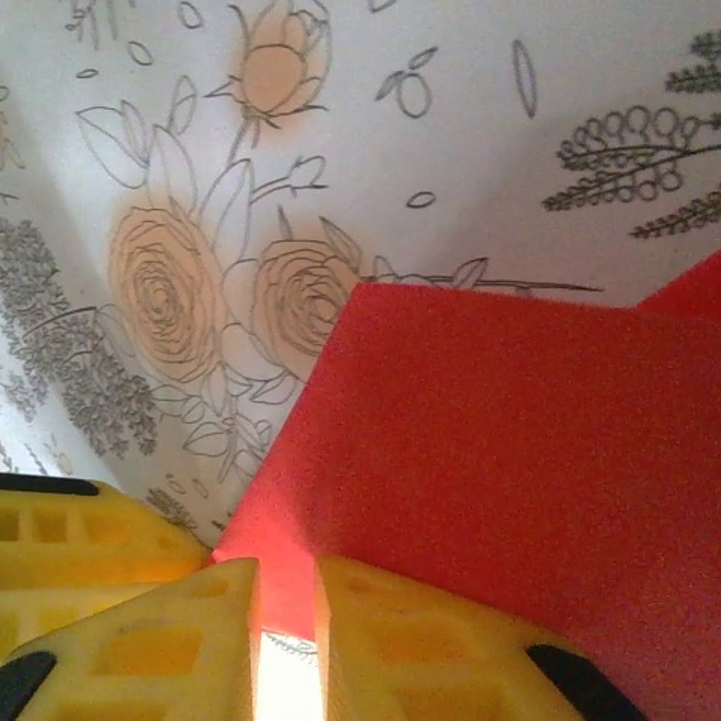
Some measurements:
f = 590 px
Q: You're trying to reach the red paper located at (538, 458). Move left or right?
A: right
